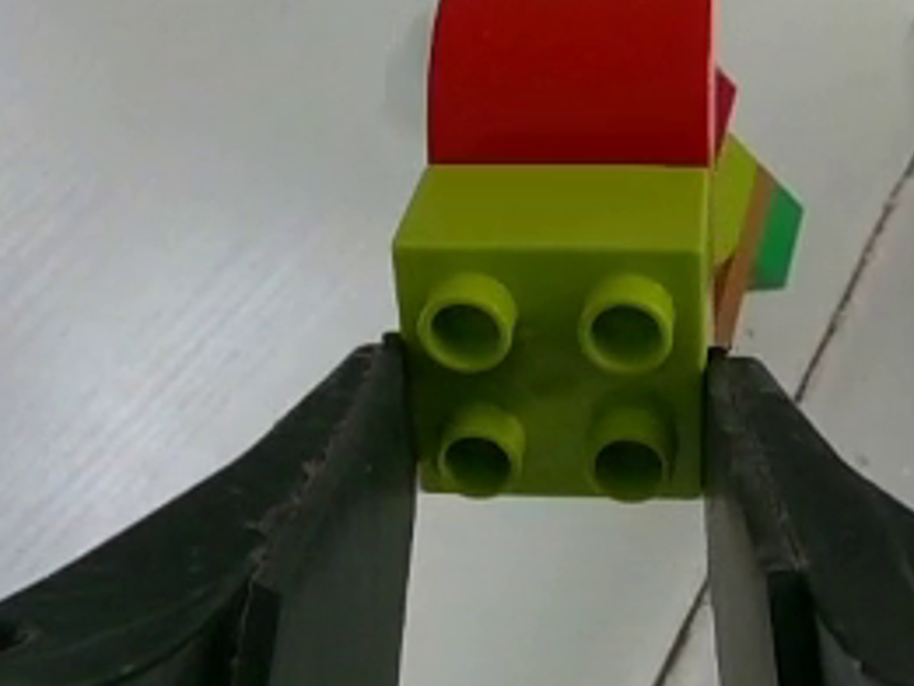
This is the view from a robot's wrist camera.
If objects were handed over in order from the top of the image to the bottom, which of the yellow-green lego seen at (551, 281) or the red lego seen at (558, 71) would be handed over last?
the yellow-green lego
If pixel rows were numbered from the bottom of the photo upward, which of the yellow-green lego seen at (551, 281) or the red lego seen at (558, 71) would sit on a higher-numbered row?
the red lego
